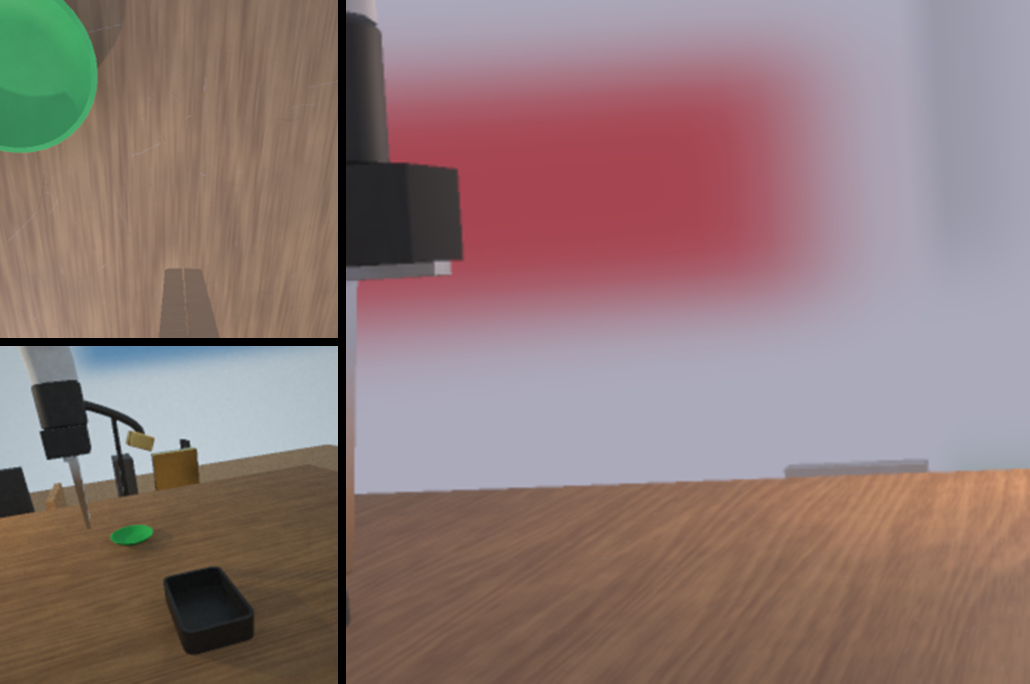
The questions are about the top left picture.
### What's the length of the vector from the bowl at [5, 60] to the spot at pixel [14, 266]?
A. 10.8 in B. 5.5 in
B. 5.5 in

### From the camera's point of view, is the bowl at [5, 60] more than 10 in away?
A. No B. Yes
A. No

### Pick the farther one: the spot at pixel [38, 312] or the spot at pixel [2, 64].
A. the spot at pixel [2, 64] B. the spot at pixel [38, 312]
B. the spot at pixel [38, 312]

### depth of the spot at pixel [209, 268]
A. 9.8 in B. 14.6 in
A. 9.8 in

